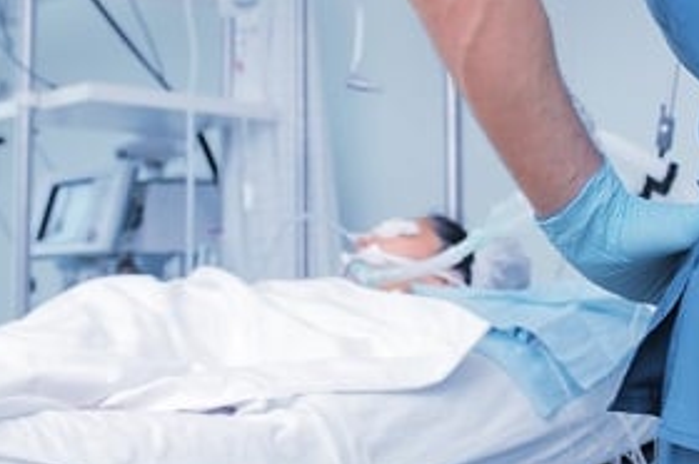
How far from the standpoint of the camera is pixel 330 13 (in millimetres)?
3676

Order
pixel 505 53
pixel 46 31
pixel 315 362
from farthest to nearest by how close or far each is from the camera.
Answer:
pixel 46 31
pixel 315 362
pixel 505 53

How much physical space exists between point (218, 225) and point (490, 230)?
5.39 ft

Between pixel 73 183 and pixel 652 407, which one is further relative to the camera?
pixel 73 183

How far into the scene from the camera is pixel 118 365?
1.69 m

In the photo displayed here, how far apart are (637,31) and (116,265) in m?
1.57

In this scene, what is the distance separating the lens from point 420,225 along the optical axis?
8.56 feet

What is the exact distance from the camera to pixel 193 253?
11.1ft

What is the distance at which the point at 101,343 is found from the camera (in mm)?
1917

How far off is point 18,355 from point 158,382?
0.61ft

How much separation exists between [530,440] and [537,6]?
81cm

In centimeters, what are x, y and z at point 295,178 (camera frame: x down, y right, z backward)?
(-12, -12, -311)

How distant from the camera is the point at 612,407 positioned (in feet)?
3.52

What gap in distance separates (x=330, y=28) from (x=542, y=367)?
2092mm

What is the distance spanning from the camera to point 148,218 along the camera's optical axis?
3663 millimetres

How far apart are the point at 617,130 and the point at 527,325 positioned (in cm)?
113

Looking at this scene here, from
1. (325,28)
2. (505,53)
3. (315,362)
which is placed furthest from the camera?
(325,28)

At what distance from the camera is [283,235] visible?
3.13 metres

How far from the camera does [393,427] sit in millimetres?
1606

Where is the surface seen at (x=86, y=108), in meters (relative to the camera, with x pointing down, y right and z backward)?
(-0.27, -0.57, -3.04)

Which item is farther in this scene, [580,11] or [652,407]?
[580,11]

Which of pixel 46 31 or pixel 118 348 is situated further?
pixel 46 31

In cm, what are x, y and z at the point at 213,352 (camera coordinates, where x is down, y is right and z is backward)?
(17, -19, -201)
